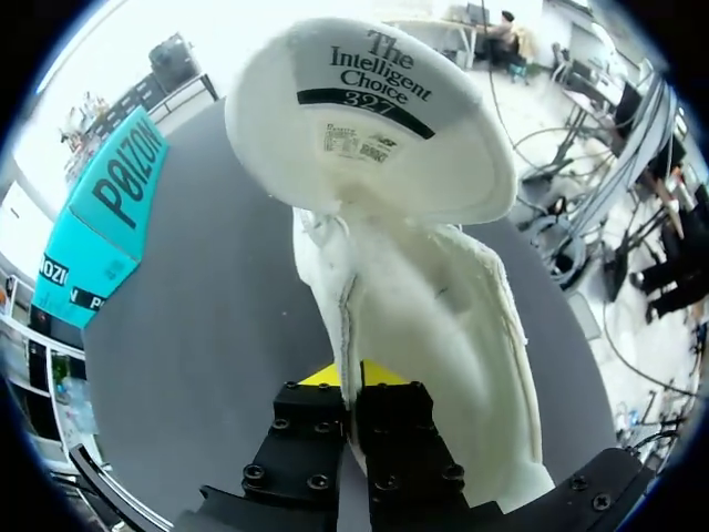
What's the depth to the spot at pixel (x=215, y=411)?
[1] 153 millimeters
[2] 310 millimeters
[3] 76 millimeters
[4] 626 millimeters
1
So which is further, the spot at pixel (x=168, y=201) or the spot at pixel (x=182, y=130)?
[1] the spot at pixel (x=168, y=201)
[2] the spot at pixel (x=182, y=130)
2
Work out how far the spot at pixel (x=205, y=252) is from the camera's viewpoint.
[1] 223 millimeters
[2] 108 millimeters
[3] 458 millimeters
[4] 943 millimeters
1
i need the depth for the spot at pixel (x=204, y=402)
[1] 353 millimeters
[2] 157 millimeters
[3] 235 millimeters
2
